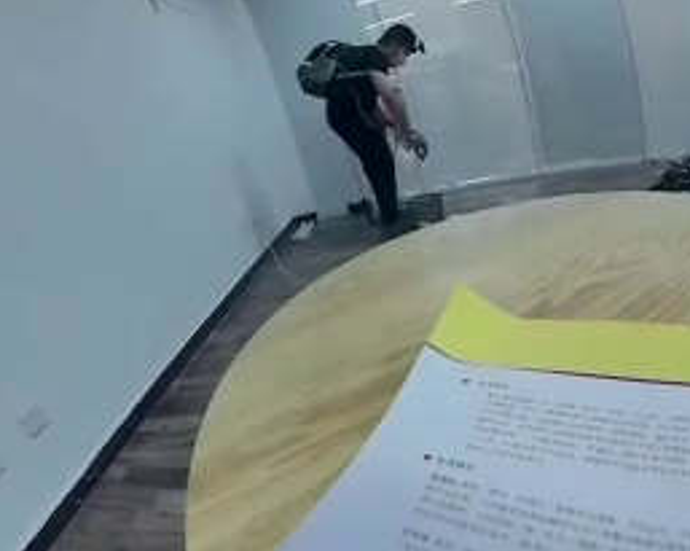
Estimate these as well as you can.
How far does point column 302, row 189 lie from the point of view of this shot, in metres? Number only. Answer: 4.254
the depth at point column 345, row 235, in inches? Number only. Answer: 139.3
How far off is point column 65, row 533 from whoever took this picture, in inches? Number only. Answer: 37.7
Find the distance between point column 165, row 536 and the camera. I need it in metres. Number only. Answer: 0.927
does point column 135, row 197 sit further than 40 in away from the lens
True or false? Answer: True
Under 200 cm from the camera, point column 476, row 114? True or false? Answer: False
